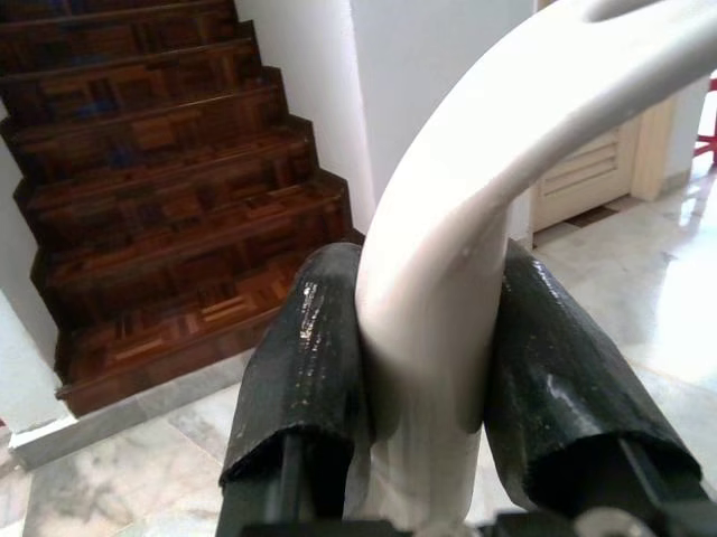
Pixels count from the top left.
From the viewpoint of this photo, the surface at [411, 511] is 8.7 centimeters away.
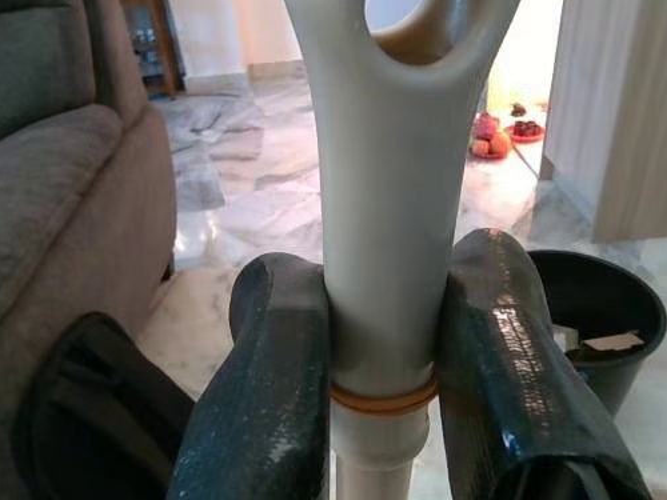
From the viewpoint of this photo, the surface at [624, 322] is 89.0 centimeters away.
